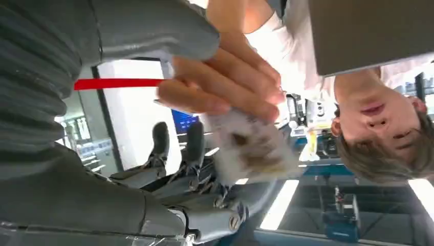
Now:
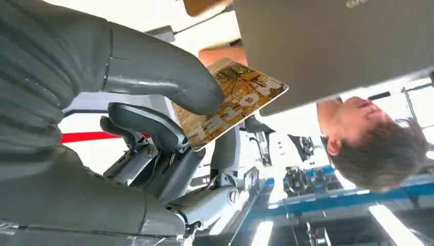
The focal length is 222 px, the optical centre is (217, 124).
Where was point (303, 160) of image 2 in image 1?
hidden
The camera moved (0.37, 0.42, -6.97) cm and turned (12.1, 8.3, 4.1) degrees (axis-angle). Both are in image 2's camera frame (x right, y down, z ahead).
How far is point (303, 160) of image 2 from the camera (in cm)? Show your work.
In image 1: hidden, so can't triangulate
Estimated depth ≈ 191.4 cm
